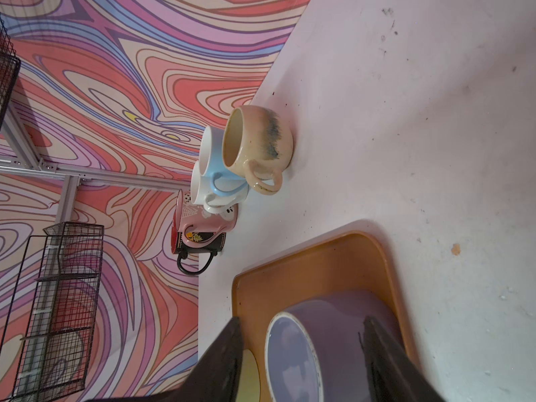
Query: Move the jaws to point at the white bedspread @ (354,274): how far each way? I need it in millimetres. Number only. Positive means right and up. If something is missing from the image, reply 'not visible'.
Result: not visible
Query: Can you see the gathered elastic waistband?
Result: No
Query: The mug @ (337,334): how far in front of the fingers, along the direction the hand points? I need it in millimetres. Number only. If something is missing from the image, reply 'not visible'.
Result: 40
